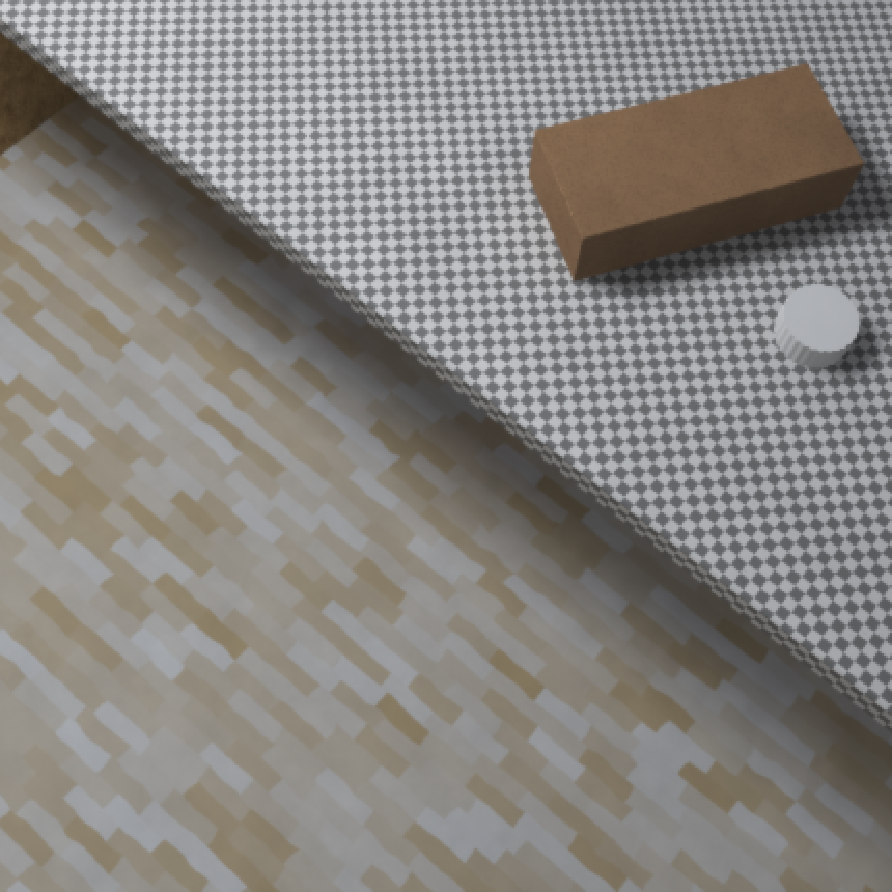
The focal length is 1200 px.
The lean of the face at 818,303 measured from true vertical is 90°.
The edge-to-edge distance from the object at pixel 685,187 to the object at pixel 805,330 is 69 mm.
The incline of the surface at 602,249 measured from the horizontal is 90°.
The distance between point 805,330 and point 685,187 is 138 mm.
